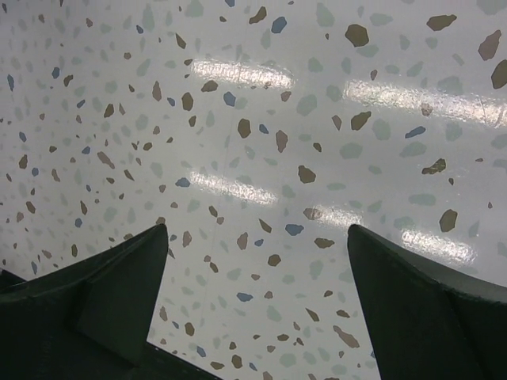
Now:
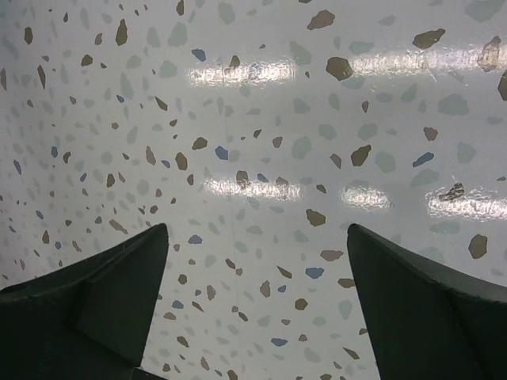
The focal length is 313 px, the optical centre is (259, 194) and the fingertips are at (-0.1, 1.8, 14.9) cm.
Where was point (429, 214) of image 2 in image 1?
[410, 185]
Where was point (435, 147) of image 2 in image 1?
[427, 122]
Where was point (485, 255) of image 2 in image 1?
[452, 229]
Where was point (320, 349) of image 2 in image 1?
[283, 308]
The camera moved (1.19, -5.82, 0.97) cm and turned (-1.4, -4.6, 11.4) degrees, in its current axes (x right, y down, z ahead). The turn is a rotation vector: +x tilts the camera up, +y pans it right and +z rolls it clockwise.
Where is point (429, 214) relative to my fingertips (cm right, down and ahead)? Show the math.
Same point in image 1: (410, 185)
Lens distortion: small
Corrected for the turn = (410, 185) rotated by (1.4, 4.6, -11.4) degrees = (437, 143)
Shift in y = 143 - 214 = -71 px
Pixels from centre = 143 - 194 = -51 px
Depth = (focal length × move down - pixels from centre × move ahead) / shift = (313 × (-5.82) - (-51) × 0.97) / (-71) = (-1821.66 - (-49.47)) / (-71) = -1772.19 / (-71) = 25.0 cm
Right of the camera ≈ 13.8 cm
Down from the camera ≈ 1.5 cm
From the fingertips = (right, down, depth) - fingertips = (13.8, 1.5, 25.0) - (-0.1, 1.8, 14.9) = (13.9, -0.3, 10.1) cm
Between the fingers? no
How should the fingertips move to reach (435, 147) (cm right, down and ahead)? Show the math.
Same point in image 1: (427, 122)
Lens distortion: small
Corrected for the turn = (427, 122) rotated by (1.4, 4.6, -11.4) degrees = (442, 74)
Shift in y = 74 - 147 = -73 px
Pixels from centre = 74 - 194 = -120 px
Depth = (focal length × move down - pixels from centre × move ahead) / shift = (313 × (-5.82) - (-120) × 0.97) / (-73) = (-1821.66 - (-116.4)) / (-73) = -1705.26 / (-73) = 23.4 cm
Right of the camera = (x - centre x) × depth / focal length = (435 - 259) × 23.4 / 313 = 13.2 cm
Down from the camera = (y - centre y) × depth / focal length = (147 - 194) × 23.4 / 313 = -3.5 cm
From the fingertips = (right, down, depth) - fingertips = (13.2, -3.5, 23.4) - (-0.1, 1.8, 14.9) = (13.3, -5.3, 8.5) cm
Between the fingers? no
